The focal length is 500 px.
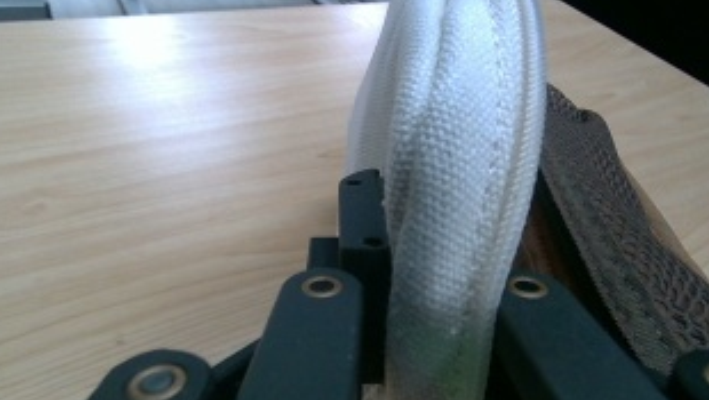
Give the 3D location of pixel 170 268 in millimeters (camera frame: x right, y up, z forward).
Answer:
(-87, -33, 236)

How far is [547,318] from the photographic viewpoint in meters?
0.070

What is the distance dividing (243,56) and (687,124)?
1.351 ft

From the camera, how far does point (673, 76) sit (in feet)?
1.811

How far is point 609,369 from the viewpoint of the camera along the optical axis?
0.058 m

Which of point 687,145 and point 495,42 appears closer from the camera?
point 495,42

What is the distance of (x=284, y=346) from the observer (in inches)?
2.48

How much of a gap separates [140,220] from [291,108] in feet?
0.472

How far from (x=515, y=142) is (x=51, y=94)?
329 mm

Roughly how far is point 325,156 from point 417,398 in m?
0.251

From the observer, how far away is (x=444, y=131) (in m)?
0.079

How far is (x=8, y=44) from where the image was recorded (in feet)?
1.151

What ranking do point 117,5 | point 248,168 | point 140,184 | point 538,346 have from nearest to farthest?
point 538,346 → point 140,184 → point 248,168 → point 117,5

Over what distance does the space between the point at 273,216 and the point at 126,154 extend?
9.5 centimetres

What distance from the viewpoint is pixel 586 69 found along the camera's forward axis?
0.514 meters

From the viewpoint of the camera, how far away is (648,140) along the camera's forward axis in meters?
0.425

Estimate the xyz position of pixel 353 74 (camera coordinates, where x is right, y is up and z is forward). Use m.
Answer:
(-0.001, 0.103, 0.412)

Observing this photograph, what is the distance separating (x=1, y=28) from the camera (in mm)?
366

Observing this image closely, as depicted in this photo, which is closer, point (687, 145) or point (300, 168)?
point (300, 168)

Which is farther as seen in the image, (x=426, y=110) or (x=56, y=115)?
(x=56, y=115)

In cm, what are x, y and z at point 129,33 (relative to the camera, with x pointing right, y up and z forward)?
(-17.6, 13.0, 39.4)

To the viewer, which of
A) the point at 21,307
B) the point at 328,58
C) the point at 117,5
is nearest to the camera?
the point at 21,307

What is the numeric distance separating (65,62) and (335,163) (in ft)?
0.664
